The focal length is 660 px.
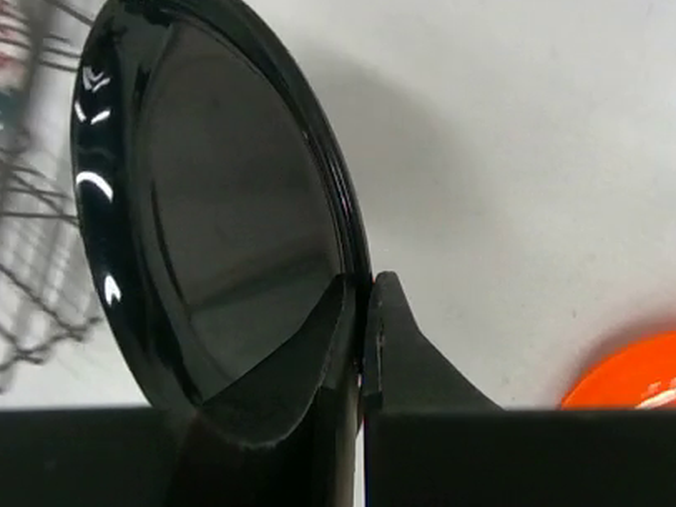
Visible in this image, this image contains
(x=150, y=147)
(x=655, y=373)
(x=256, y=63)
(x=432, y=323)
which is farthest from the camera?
(x=432, y=323)

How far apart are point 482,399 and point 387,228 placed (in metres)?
0.242

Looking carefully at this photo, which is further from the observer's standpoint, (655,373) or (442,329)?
(442,329)

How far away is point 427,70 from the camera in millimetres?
303

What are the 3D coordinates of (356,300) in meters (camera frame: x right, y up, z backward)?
(0.004, -0.009, -0.127)

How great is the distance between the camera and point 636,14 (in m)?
0.252

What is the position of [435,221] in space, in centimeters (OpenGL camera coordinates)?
(4.6, 1.5, -30.7)

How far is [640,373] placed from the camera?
10.08 inches

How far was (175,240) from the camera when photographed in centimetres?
22.4

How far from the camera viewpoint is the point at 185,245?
0.221 meters

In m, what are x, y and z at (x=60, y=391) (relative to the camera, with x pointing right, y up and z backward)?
(-0.185, -0.092, -0.463)

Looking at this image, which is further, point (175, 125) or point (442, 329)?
point (442, 329)

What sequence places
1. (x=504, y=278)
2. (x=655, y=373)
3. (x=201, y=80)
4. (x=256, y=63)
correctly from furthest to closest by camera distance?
(x=504, y=278)
(x=655, y=373)
(x=201, y=80)
(x=256, y=63)

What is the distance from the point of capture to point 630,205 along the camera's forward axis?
26.0 cm

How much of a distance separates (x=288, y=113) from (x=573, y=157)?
0.154 m

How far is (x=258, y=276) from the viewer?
0.198 m

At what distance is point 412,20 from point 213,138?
0.501ft

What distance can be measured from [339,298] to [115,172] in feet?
0.427

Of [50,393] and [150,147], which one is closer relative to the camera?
[150,147]

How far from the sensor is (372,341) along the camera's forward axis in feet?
0.336

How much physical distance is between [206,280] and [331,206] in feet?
0.280

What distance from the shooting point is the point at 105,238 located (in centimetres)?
23.5
